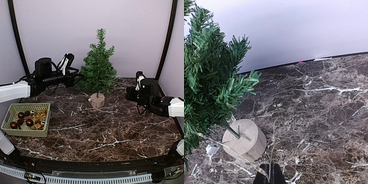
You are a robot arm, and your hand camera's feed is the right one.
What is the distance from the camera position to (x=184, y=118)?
4.89 inches

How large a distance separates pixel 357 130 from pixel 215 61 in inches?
11.75

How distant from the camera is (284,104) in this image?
0.401m

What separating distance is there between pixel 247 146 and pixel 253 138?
0.020 meters

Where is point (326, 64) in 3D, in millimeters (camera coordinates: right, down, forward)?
(161, -88, 449)

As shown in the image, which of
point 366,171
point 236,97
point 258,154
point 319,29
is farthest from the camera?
point 319,29

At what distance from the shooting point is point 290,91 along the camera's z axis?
424 mm

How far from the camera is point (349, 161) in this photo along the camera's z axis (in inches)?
9.64

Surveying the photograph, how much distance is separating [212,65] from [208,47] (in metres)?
0.025

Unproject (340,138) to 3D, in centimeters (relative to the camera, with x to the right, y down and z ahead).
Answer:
(13.8, 9.7, 28.2)

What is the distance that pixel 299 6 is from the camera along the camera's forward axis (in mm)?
383

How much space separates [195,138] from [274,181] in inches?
5.43

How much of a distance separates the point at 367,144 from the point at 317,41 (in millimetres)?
348

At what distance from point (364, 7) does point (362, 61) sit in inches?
6.70

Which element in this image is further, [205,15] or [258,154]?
[258,154]

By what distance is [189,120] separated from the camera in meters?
0.128

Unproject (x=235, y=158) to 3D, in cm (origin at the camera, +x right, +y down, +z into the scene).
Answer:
(-8.9, 14.9, 30.0)

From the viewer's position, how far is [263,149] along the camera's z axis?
1.053 ft

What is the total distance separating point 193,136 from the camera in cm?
16.0

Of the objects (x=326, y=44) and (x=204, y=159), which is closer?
(x=204, y=159)

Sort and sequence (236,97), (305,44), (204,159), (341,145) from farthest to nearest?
1. (305,44)
2. (204,159)
3. (341,145)
4. (236,97)

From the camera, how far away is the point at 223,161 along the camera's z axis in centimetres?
33.4

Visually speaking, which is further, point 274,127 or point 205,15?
point 274,127
